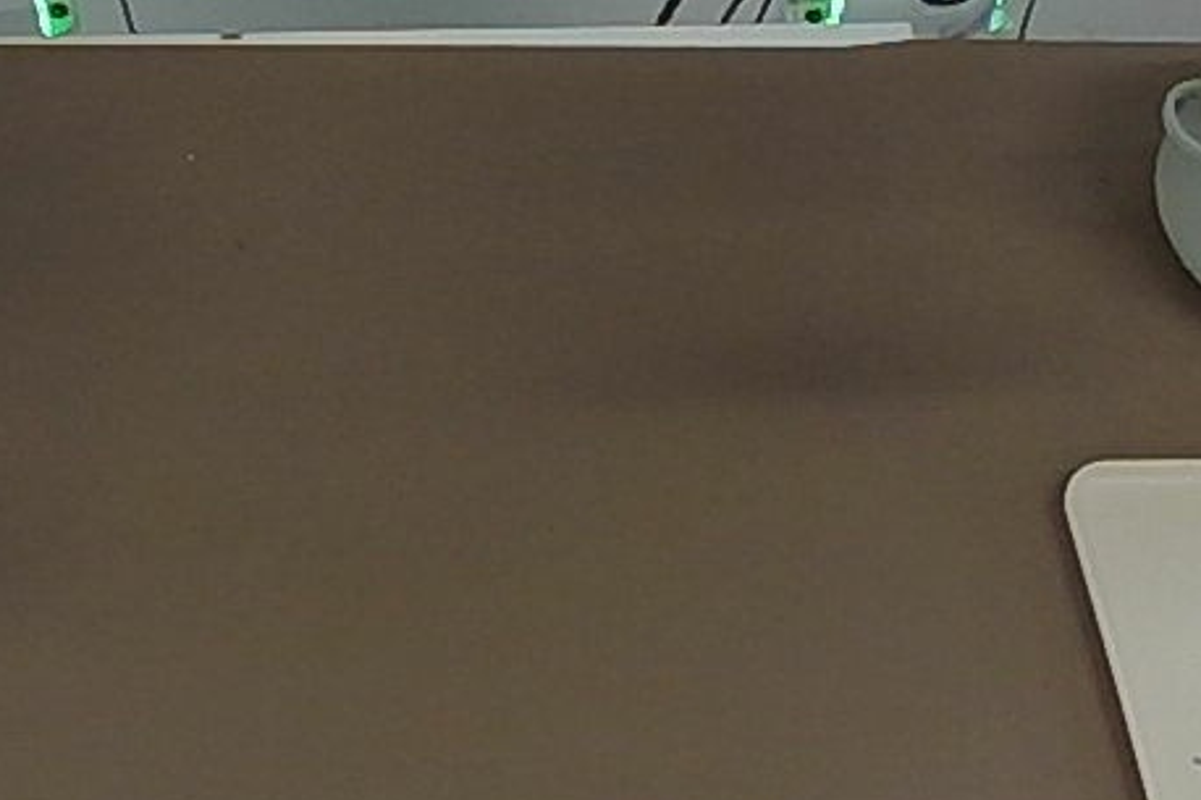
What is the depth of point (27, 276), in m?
1.108
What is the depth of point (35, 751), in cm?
91.4
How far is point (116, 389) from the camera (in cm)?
105.8
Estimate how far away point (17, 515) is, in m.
1.001
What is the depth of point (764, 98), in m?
1.224
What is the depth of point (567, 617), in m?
0.967
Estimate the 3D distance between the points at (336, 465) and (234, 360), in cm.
11.0
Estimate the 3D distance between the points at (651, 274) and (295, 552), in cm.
32.4
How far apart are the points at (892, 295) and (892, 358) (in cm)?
5.3
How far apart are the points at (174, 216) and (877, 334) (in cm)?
49.7
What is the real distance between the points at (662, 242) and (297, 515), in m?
0.332
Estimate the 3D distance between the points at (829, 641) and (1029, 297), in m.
0.307
